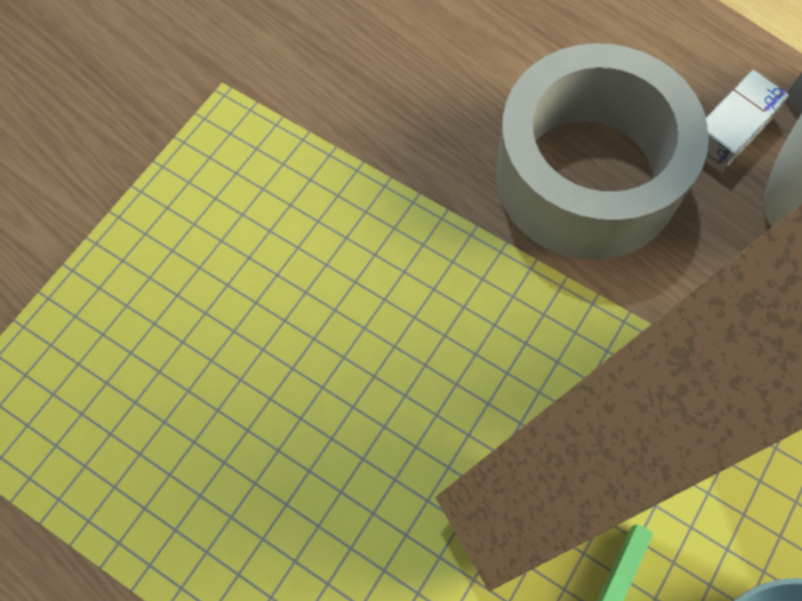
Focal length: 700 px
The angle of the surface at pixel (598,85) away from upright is 0°.
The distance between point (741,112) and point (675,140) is 61 mm.
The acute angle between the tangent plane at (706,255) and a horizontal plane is 0°.
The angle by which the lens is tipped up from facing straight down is 22°.
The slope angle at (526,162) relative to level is 0°.
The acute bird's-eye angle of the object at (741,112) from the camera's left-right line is 45°.
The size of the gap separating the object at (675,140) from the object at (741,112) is 9 mm.
